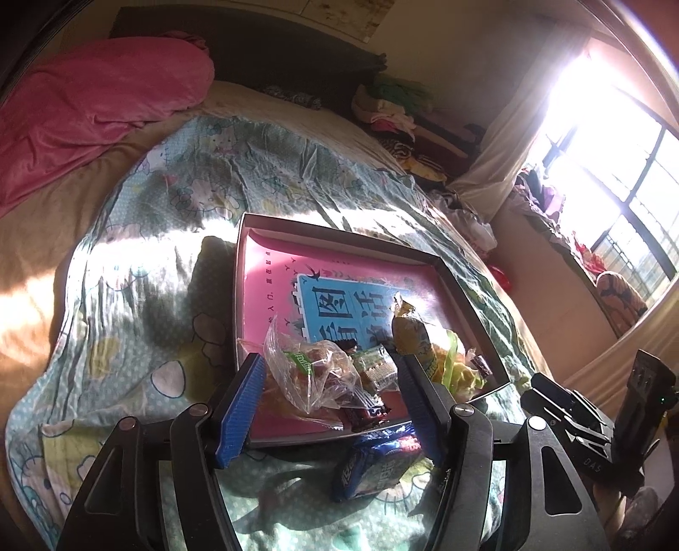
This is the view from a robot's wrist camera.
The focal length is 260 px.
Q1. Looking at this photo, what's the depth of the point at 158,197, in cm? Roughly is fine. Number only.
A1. 26

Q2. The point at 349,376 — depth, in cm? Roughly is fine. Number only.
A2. 15

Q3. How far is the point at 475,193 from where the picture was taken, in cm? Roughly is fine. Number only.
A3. 153

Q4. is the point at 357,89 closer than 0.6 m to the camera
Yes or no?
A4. No

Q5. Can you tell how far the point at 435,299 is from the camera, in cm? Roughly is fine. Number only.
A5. 35

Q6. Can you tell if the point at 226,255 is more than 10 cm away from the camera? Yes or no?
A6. Yes

